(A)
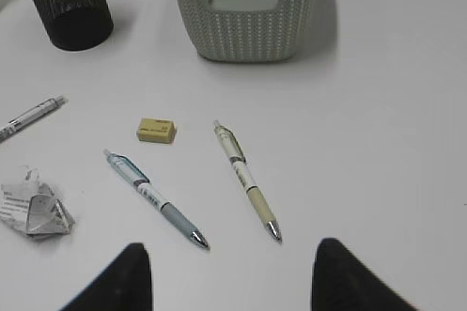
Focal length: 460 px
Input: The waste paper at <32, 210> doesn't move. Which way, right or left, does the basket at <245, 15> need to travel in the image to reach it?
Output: left
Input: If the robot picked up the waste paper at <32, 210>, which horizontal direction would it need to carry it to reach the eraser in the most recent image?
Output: right
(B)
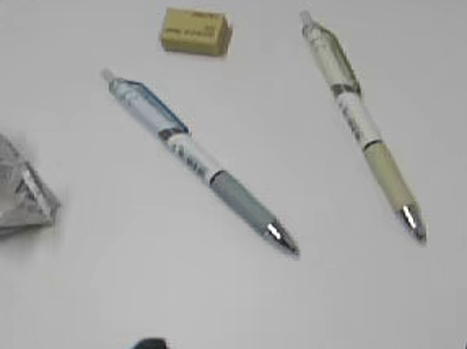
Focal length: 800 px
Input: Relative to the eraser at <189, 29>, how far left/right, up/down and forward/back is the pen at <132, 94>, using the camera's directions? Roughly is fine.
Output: left by 27 millimetres, then down by 36 millimetres, then back by 12 millimetres
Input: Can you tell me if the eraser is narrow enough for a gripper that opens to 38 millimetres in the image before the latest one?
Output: yes
